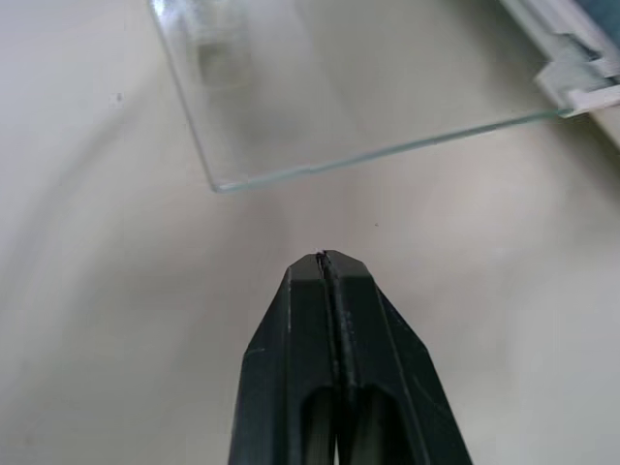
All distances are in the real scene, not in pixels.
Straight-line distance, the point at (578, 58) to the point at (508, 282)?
8.3 centimeters
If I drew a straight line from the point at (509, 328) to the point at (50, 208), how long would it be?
15.3 centimeters
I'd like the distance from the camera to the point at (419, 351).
6.4 centimeters
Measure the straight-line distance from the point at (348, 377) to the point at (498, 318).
8.4 centimeters
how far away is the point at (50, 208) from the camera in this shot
12.5 centimeters
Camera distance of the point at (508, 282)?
12.9 centimeters
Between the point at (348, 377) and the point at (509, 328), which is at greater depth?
the point at (509, 328)
